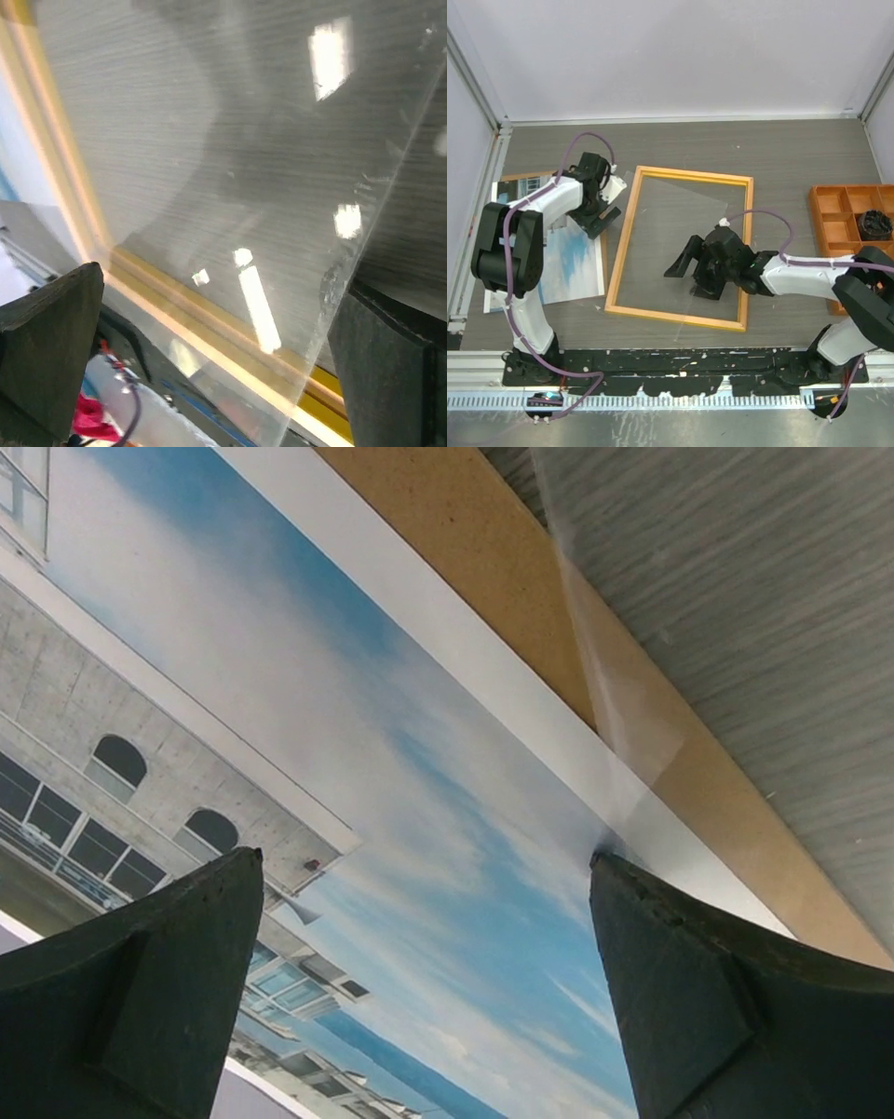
The straight-line distance between the gripper tips and the brown board at x=489, y=573 is 6.9 centimeters.
